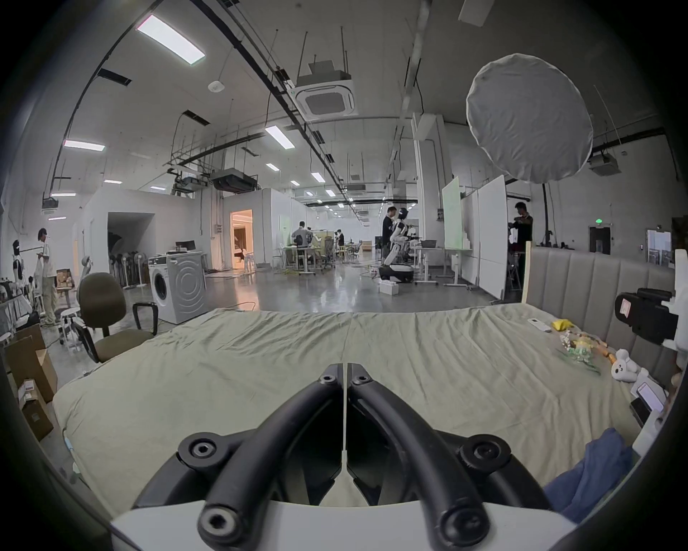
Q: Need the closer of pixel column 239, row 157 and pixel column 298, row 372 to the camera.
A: Pixel column 298, row 372
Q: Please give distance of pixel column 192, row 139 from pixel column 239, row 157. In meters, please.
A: 1.90 m
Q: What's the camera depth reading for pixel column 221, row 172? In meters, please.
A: 5.32 m
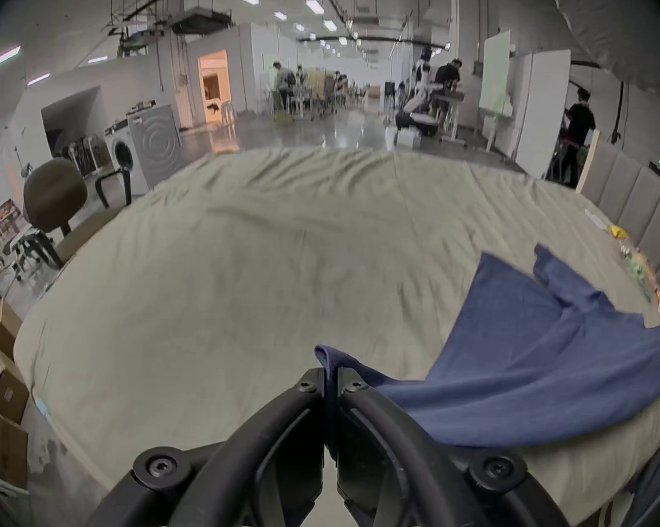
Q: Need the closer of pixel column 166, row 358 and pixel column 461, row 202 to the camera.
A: Pixel column 166, row 358
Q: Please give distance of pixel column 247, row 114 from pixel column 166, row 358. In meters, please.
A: 5.50 m
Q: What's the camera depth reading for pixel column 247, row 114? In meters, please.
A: 4.29 m
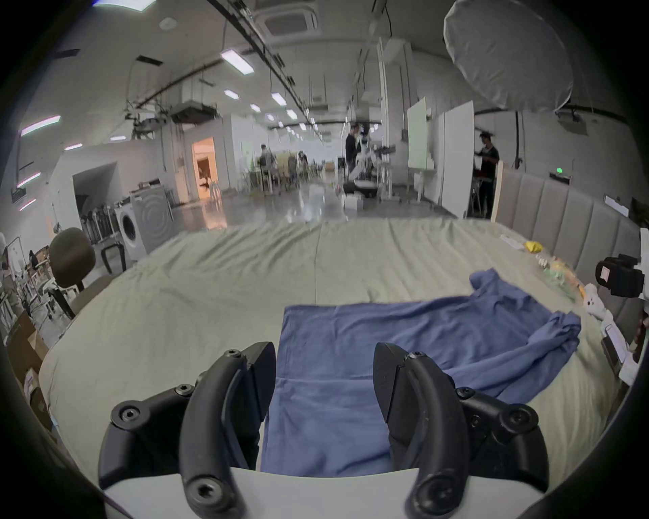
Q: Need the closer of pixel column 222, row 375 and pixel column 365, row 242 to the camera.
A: Pixel column 222, row 375
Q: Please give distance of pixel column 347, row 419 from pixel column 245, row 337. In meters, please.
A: 0.22 m
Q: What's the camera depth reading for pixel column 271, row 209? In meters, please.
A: 3.60 m
